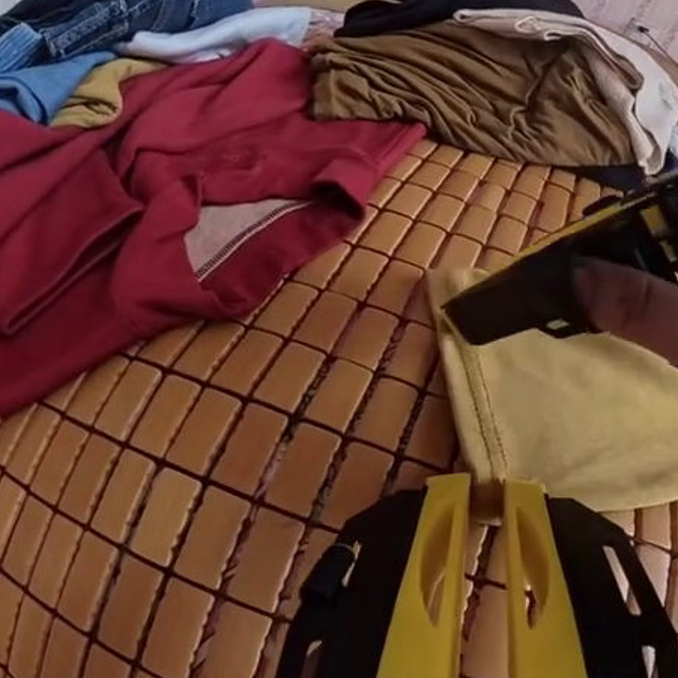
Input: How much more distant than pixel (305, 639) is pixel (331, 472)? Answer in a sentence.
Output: The extra depth of pixel (331, 472) over pixel (305, 639) is 0.101 m.
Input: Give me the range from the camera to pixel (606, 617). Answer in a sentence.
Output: From the viewpoint of this photo, pixel (606, 617) is 0.054 m away.
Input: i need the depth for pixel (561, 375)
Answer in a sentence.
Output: Pixel (561, 375) has a depth from the camera of 0.190 m.
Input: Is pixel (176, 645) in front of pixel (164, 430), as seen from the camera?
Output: Yes.
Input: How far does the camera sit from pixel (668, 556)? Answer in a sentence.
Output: Measured from the camera, pixel (668, 556) is 0.131 m away.
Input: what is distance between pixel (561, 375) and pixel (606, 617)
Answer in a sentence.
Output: The distance from pixel (561, 375) to pixel (606, 617) is 0.154 m.
